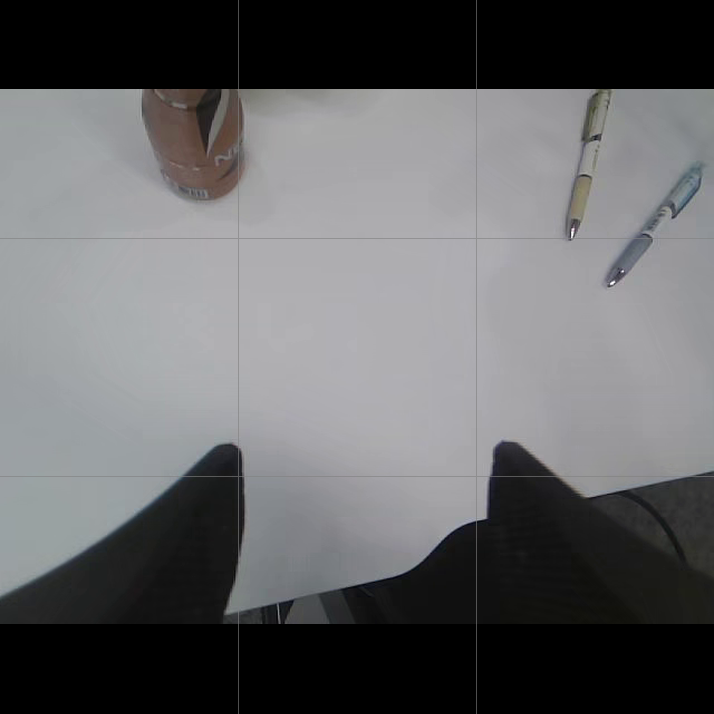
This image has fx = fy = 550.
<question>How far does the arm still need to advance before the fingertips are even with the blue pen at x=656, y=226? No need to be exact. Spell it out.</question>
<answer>three hundred sixty-two millimetres</answer>
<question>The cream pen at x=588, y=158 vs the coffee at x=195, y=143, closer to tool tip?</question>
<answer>the coffee</answer>
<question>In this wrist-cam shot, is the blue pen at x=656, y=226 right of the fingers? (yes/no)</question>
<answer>yes</answer>
